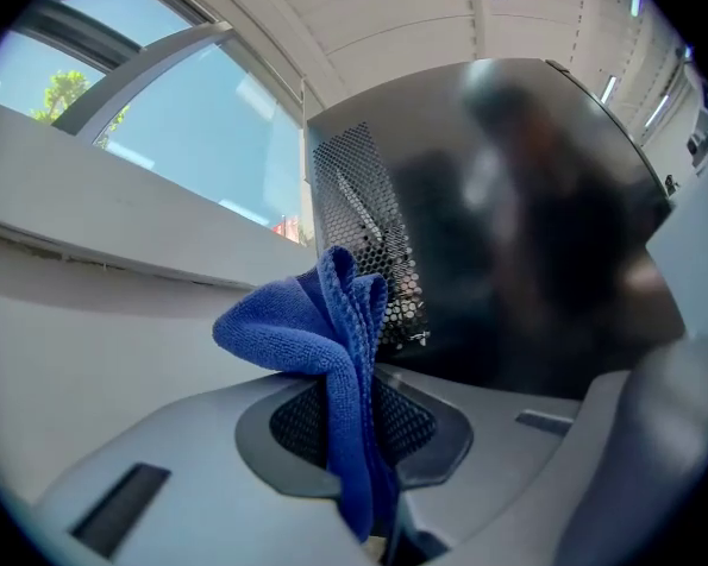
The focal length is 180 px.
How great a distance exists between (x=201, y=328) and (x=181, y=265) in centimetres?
7.0

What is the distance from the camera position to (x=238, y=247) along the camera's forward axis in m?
0.198

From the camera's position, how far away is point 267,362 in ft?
0.237

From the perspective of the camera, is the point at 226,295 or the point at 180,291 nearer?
the point at 180,291

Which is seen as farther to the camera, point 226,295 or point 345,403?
point 226,295

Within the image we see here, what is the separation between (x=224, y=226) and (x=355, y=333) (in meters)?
0.202

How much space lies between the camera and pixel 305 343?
0.075 m

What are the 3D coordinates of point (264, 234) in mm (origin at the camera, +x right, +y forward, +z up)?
(-131, 243, 71)

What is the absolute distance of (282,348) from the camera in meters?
0.072

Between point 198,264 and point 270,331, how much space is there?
0.145 metres

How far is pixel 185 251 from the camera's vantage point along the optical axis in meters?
0.134

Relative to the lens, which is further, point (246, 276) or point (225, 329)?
point (246, 276)

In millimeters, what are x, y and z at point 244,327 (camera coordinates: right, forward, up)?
(-50, 74, -21)

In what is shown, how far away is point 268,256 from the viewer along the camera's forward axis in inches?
9.64

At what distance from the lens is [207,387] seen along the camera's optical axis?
5.64 inches

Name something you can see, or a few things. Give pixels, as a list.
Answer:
- blue cloth (325, 333)

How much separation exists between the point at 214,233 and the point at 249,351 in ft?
0.555

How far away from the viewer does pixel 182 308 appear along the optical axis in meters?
0.139
